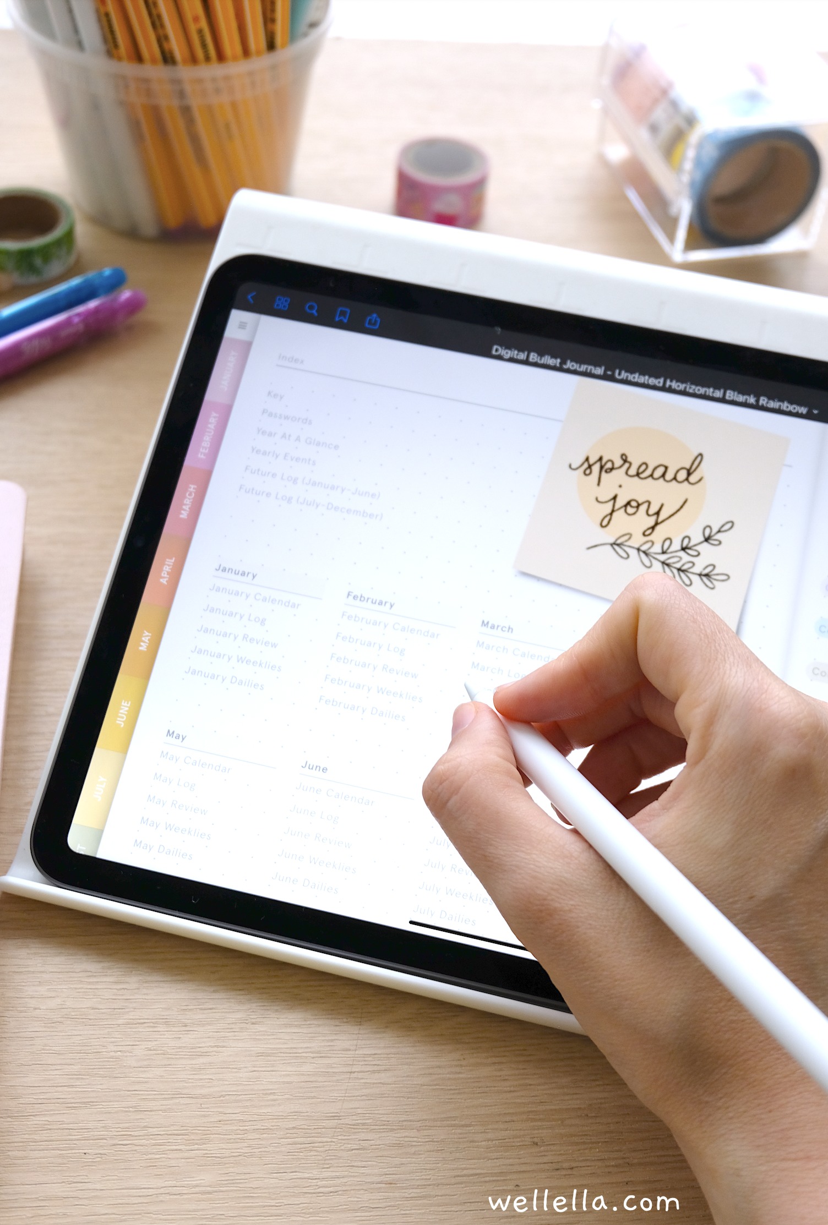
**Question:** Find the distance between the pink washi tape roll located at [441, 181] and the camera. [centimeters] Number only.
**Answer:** 51

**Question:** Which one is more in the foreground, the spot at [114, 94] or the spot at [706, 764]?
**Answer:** spot at [706, 764]

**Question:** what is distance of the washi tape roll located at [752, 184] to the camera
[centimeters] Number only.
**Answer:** 52

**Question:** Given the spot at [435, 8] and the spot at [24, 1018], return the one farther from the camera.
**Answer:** spot at [435, 8]

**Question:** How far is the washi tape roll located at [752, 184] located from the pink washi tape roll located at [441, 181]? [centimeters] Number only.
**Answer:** 11

